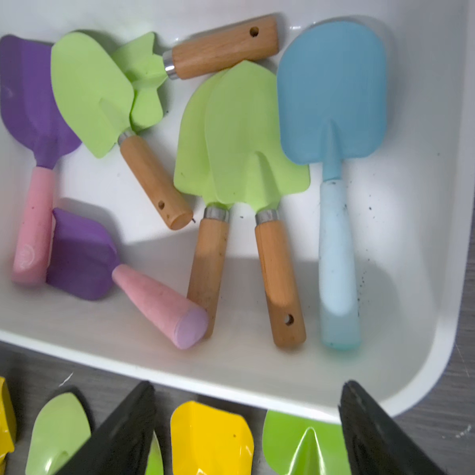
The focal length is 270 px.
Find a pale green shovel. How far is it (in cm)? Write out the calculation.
Position in the image: (88, 90)
Opposite edges: (53, 46), (191, 218)
Span in pixels = √((191 − 53)² + (218 − 46)²) = 221 px
Real span ≈ 17.2 cm
Depth = focal length × real span / span in pixels = 270 × 17.2 / 221 = 21.0 cm
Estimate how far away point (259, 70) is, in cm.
19.1
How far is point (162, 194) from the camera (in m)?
0.20
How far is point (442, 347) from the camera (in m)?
0.12
